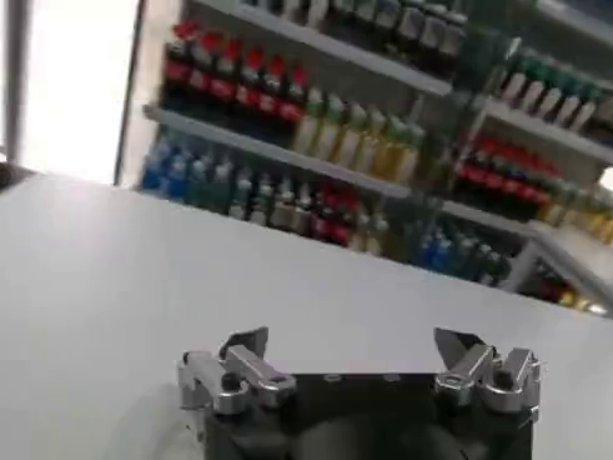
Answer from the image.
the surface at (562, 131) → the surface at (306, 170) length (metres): 0.92
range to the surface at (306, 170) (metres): 1.54
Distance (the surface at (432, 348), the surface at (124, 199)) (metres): 0.44
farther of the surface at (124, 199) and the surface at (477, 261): surface at (477, 261)
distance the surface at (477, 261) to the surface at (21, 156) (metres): 2.01
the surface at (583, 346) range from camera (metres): 0.61
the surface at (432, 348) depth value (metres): 0.48
